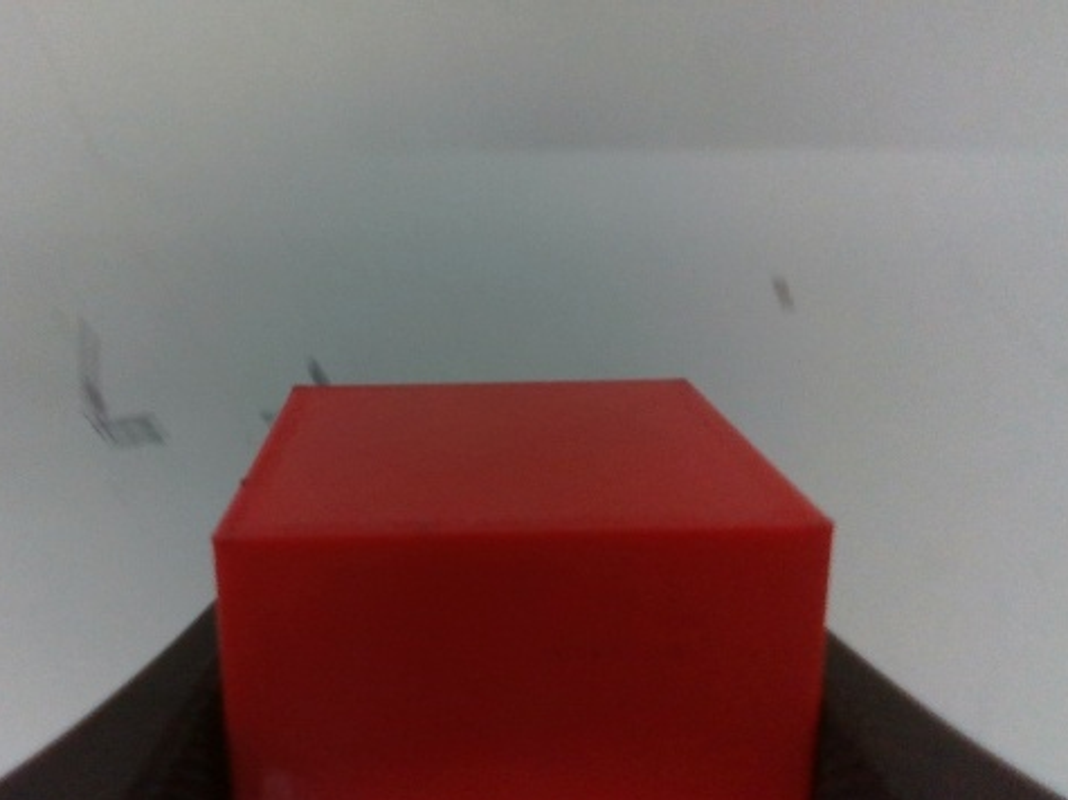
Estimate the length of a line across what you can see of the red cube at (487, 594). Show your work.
True size ≈ 4.9 cm
Opposite edges: (219, 594), (824, 594)
Apparent size = 824 − 219 = 605 px
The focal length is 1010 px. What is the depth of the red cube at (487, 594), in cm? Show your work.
Distance = focal length × true size ÷ apparent size = 1010 × 4.9 ÷ 605 = 8.2 cm
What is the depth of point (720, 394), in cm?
22.4
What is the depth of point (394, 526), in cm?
7.8
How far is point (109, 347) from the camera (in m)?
0.216
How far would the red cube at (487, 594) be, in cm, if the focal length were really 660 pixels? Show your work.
Distance = focal length × true size ÷ apparent size = 660 × 4.9 ÷ 605 = 5.3 cm
